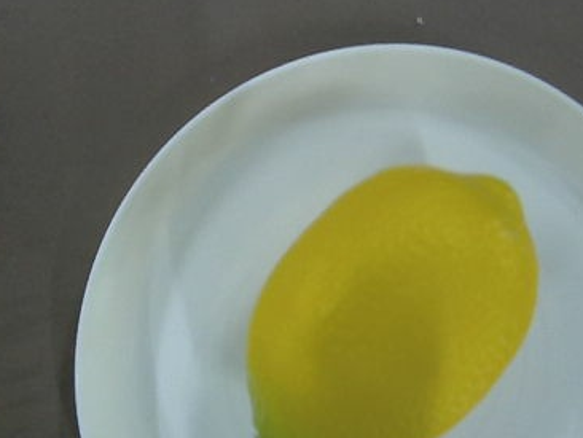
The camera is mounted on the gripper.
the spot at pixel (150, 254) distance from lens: 22.7 cm
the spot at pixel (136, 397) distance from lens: 22.7 cm
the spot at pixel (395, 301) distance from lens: 18.5 cm
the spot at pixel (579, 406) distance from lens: 23.4 cm
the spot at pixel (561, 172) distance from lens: 23.2 cm
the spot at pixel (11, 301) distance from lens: 23.5 cm
